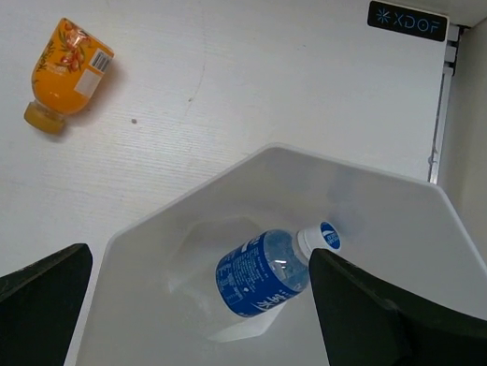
**Question:** Interpolating halfway from the yellow cap located at (43, 119) toward the blue bottle located at (264, 273), is the new point to the right or left of where you started?
**Answer:** Right.

**Question:** If the camera had to face away from the yellow cap located at (43, 119), which way would it rotate, left or right?
**Answer:** Right.

**Question:** Would the yellow cap located at (43, 119) have a bigger row number than the orange bottle located at (72, 63) in an image array where row 0 is the top?
**Answer:** Yes.

**Question:** If I exchange the positions of the orange bottle located at (72, 63) and the blue bottle located at (264, 273), which way does the blue bottle located at (264, 273) travel in this photo, right or left?
**Answer:** Left.

**Question:** Does the orange bottle located at (72, 63) lie within pixel columns 0 to width / 2?
**Answer:** Yes.

